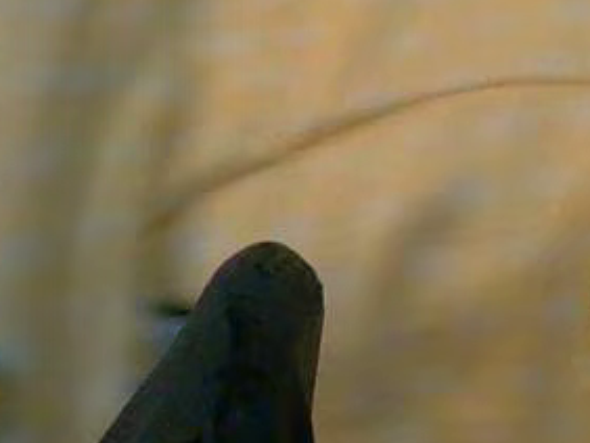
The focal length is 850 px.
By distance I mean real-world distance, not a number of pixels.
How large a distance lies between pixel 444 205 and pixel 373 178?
2.8cm

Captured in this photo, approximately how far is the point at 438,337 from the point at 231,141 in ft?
0.35

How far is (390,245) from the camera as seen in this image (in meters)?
0.30

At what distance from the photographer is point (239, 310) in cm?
8.5

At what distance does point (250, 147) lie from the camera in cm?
32.3

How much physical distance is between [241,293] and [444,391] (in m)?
0.24

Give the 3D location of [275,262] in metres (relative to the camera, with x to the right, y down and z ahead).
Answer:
(-0.002, 0.005, 0.098)

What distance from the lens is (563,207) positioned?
0.30 metres

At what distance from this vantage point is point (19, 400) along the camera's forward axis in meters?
0.26

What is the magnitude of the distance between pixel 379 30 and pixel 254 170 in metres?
0.08

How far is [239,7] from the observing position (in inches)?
14.15

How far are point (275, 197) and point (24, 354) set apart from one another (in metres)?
0.10

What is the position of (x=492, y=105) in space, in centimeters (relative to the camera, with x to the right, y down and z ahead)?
(7.6, -4.4, 31.2)

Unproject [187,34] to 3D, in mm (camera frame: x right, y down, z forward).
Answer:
(-40, -73, 337)

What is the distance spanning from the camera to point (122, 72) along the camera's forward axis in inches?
11.93

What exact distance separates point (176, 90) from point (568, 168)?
0.485 ft

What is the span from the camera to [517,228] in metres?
0.30

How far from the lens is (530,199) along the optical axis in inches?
11.87
